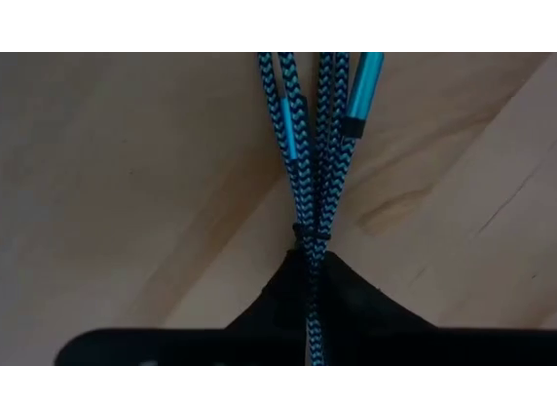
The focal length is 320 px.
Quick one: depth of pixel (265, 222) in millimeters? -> 107 mm
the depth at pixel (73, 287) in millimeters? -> 105 mm
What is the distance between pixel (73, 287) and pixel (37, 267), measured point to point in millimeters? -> 12 mm
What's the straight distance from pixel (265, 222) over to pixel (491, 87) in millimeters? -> 88 mm
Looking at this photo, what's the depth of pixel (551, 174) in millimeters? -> 118 mm
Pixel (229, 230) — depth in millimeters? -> 107 mm
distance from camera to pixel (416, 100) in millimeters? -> 101 mm
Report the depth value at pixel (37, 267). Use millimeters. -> 101 mm
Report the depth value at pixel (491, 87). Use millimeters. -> 104 mm
